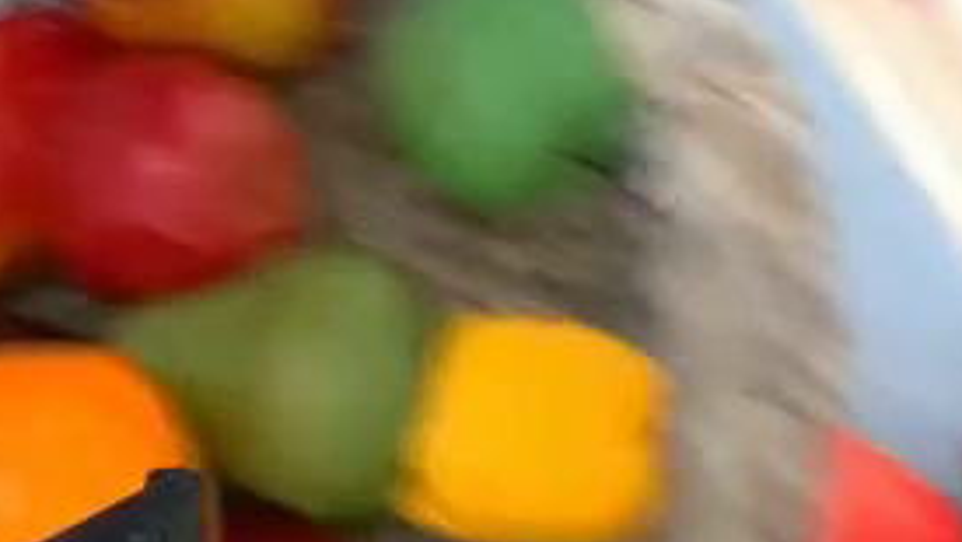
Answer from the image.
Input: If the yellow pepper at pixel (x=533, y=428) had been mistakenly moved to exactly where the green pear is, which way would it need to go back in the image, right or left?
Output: right
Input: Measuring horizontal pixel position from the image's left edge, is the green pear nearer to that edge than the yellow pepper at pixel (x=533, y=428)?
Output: yes
